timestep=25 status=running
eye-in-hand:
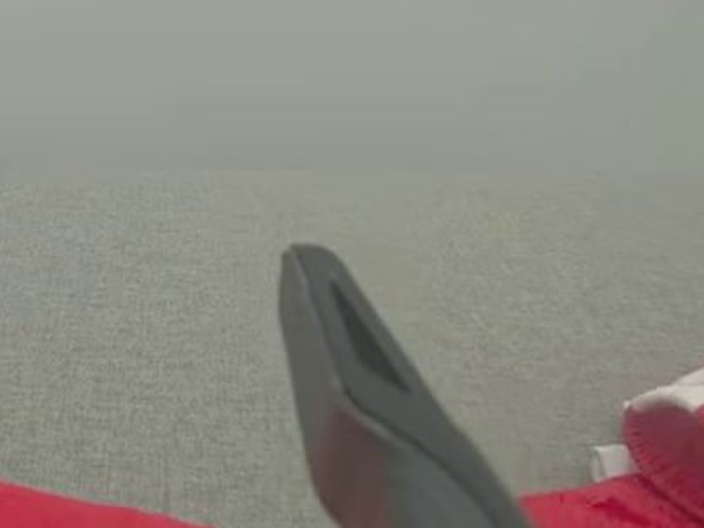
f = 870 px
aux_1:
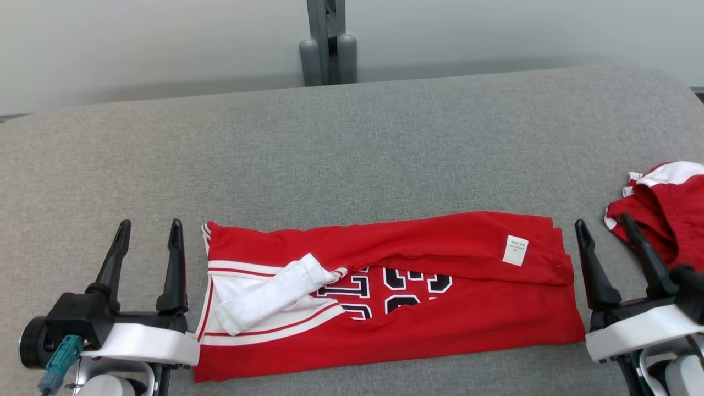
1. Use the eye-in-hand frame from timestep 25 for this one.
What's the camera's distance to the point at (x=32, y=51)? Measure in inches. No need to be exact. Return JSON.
{"answer_in": 26}
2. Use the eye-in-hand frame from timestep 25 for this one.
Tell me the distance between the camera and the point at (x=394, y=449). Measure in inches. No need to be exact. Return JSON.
{"answer_in": 3}
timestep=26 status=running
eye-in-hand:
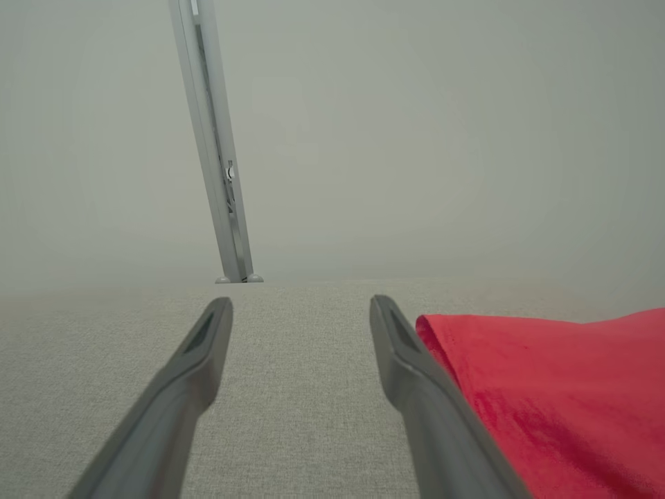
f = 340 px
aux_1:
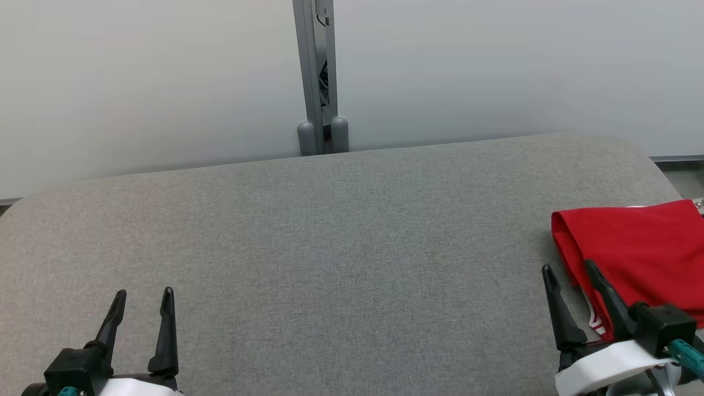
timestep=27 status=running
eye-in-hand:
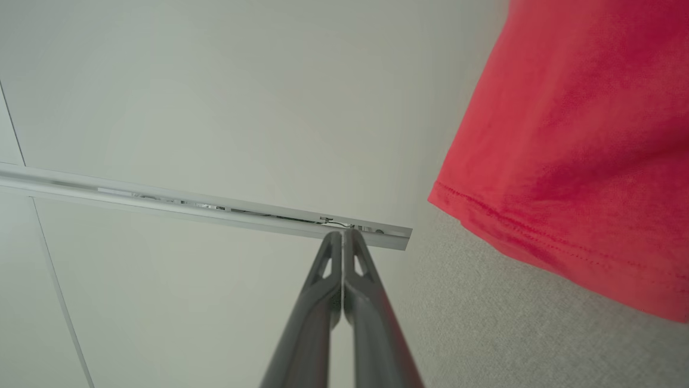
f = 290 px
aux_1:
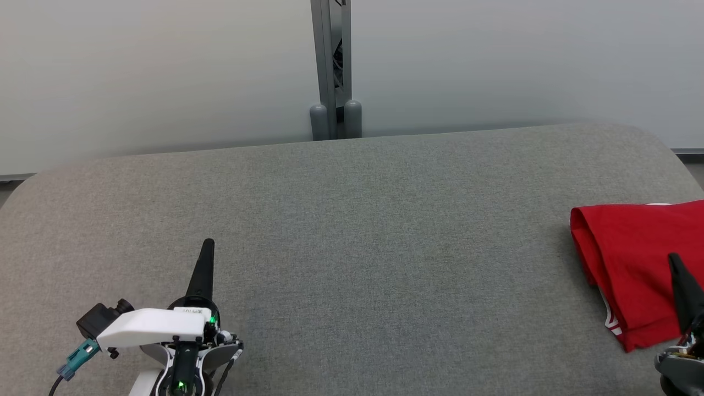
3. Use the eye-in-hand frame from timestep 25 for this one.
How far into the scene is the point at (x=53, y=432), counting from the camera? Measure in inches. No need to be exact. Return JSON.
{"answer_in": 10}
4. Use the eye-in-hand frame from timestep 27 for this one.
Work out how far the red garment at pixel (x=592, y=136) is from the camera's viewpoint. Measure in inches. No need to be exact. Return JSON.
{"answer_in": 5}
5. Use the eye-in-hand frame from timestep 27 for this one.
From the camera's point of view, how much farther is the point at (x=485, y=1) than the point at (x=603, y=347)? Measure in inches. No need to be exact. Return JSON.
{"answer_in": 17}
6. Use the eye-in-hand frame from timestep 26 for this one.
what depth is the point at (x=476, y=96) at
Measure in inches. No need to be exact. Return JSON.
{"answer_in": 25}
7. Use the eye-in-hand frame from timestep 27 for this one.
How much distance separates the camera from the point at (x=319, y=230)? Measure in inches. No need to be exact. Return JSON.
{"answer_in": 30}
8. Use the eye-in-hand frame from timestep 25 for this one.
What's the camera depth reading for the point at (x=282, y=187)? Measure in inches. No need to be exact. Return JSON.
{"answer_in": 17}
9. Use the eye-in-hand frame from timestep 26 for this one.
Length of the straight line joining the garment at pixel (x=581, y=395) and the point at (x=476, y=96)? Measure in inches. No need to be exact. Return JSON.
{"answer_in": 22}
